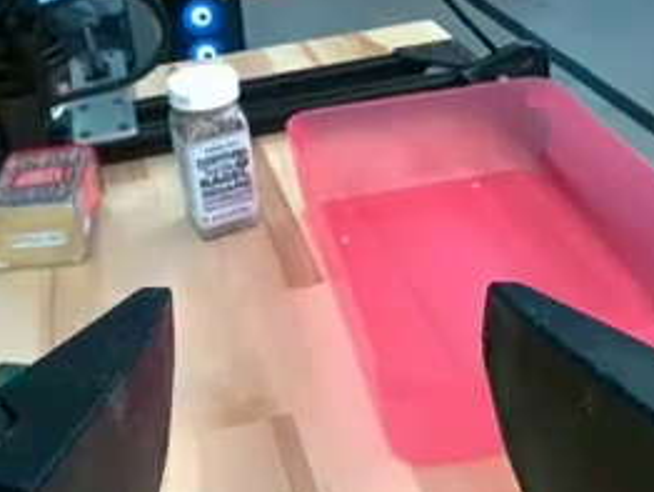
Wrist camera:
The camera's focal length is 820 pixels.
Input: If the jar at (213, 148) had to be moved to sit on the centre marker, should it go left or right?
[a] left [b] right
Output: [b] right
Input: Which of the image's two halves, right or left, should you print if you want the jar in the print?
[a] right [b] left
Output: [b] left
